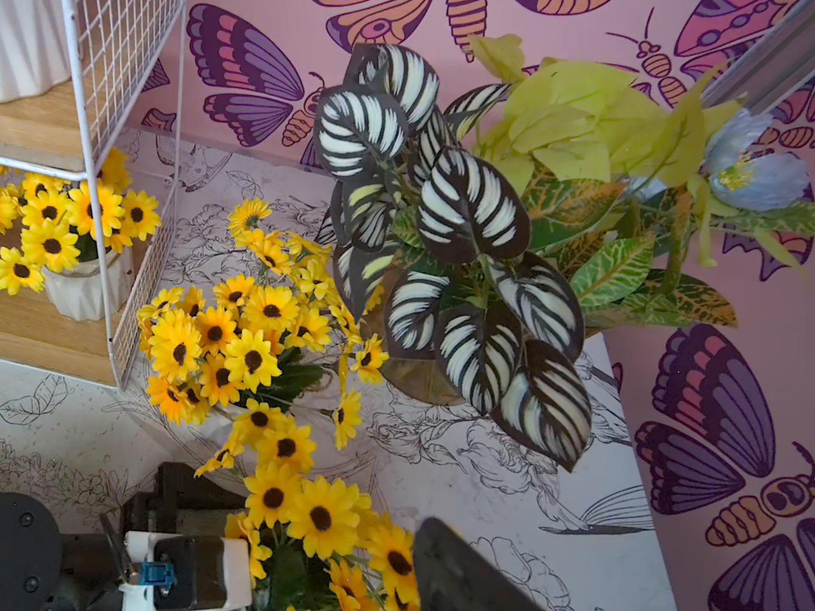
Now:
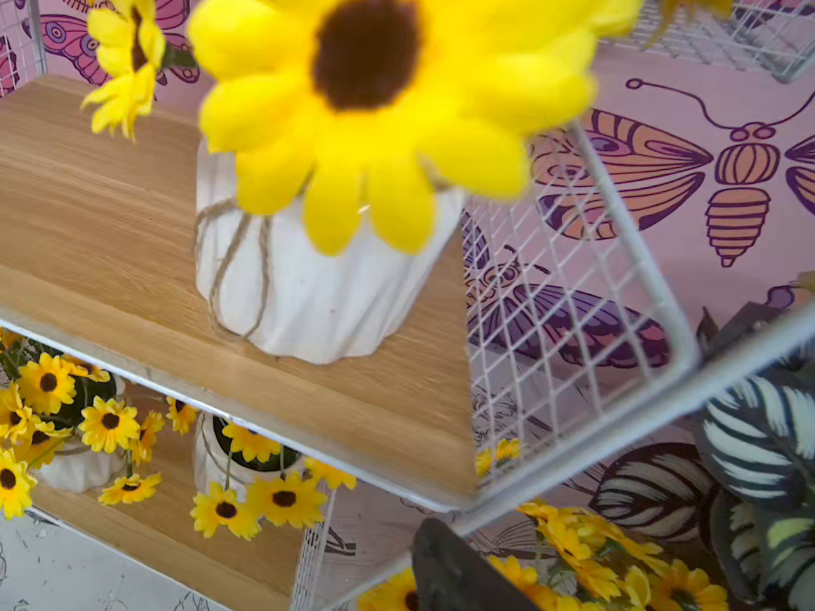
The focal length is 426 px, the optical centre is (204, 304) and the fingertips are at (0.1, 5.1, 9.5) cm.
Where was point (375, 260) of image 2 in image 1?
out of view
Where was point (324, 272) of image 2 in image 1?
out of view
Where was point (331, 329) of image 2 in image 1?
out of view
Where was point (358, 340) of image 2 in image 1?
[18, 76]
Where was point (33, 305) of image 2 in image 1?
out of view
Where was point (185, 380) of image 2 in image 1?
out of view
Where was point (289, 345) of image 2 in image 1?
out of view
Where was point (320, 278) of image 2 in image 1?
out of view
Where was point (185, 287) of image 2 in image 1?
out of view
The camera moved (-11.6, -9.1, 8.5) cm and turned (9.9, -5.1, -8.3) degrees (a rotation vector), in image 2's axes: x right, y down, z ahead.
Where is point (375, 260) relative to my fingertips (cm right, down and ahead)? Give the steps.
Match in image 1: out of view, so can't triangulate
Estimated depth ≈ 12.0 cm
Right of the camera = (x − centre x) × depth / focal length = (375 − 204) × 12.0 / 426 = 4.8 cm
Down from the camera = (y − centre y) × depth / focal length = (260 − 304) × 12.0 / 426 = -1.2 cm
From the fingertips = (right, down, depth) − fingertips = (4.8, -1.2, 12.0) − (0.1, 5.1, 9.5) = (4.7, -6.3, 2.5) cm
Between the fingers? no
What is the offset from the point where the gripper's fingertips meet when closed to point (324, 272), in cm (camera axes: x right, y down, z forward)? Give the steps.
Match in image 1: out of view, so can't triangulate
Estimated depth ≈ 12.6 cm
Right of the camera = (x − centre x) × depth / focal length = (324 − 204) × 12.6 / 426 = 3.5 cm
Down from the camera = (y − centre y) × depth / focal length = (272 − 304) × 12.6 / 426 = -0.9 cm
From the fingertips = (right, down, depth) − fingertips = (3.5, -0.9, 12.6) − (0.1, 5.1, 9.5) = (3.4, -6.0, 3.1) cm
Between the fingers? no
